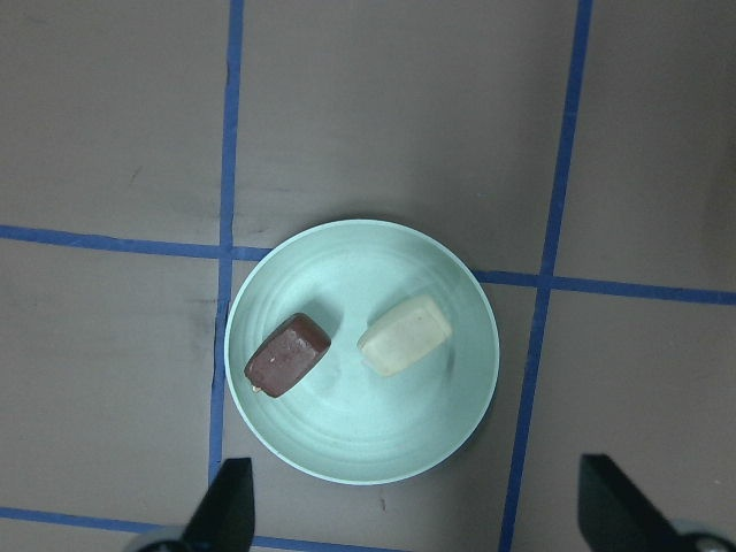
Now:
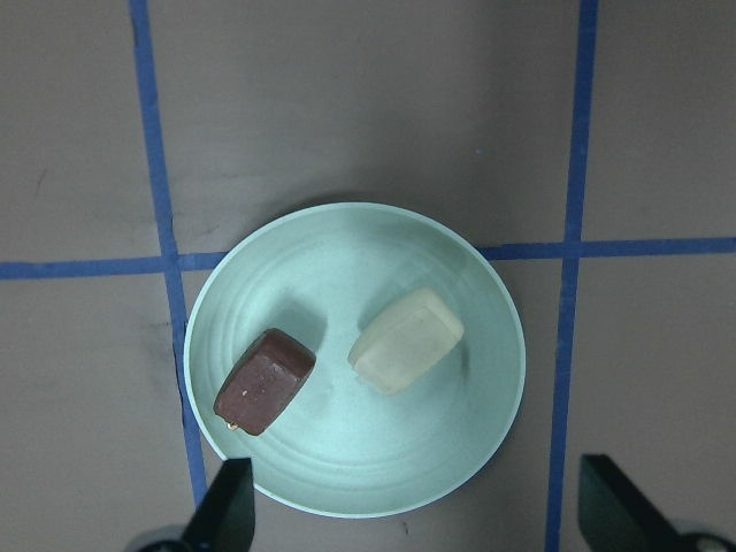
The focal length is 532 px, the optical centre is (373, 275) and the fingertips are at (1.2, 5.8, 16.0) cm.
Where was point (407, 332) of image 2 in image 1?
[407, 326]
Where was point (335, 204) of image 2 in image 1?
[363, 220]
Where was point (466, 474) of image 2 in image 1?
[440, 456]
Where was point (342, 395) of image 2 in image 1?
[346, 378]
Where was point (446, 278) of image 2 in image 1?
[443, 292]
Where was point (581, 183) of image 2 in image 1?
[557, 230]
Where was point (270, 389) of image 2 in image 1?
[294, 358]
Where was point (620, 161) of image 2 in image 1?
[588, 217]
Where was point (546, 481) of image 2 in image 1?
[507, 476]
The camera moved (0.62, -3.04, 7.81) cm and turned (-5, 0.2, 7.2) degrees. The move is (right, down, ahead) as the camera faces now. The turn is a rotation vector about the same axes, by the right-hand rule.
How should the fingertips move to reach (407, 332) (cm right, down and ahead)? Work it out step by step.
In image 1: (407, 326)
Lens distortion: small
With the camera's turn undone = (407, 326) rotated by (5, -0.2, -7.2) degrees = (408, 275)
Shift in y = 275 - 332 = -57 px
Pixels from centre = 275 - 275 = 0 px
Depth = (focal length * move down - pixels from centre * move ahead) / shift = (532 * (-3.04) - 0 * 7.81) / (-57) = (-1617.28 - 0) / (-57) = -1617.28 / (-57) = 28.4 cm
Right of the camera = (x - centre x) * depth / focal length = (407 - 373) * 28.4 / 532 = 1.8 cm
Down from the camera = (y - centre y) * depth / focal length = (332 - 275) * 28.4 / 532 = 3.0 cm
Offset = (right, down, depth) - fingertips = (1.8, 3.0, 28.4) - (1.2, 5.8, 16.0) = (0.6, -2.8, 12.4) cm
Between the fingers? no
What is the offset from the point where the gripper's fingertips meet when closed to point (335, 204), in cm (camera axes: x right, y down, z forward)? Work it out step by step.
In image 1: (363, 220)
Lens distortion: small
With the camera's turn undone = (363, 220) rotated by (5, -0.2, -7.2) degrees = (351, 174)
Shift in y = 174 - 204 = -30 px
Pixels from centre = 174 - 275 = -101 px
Depth = (focal length * move down - pixels from centre * move ahead) / shift = (532 * (-3.04) - (-101) * 7.81) / (-30) = (-1617.28 - (-788.81)) / (-30) = -828.47 / (-30) = 27.6 cm
Right of the camera = (x - centre x) * depth / focal length = (335 - 373) * 27.6 / 532 = -2.0 cm
Down from the camera = (y - centre y) * depth / focal length = (204 - 275) * 27.6 / 532 = -3.7 cm
Offset = (right, down, depth) - fingertips = (-2.0, -3.7, 27.6) - (1.2, 5.8, 16.0) = (-3.2, -9.5, 11.6) cm
Between the fingers? no
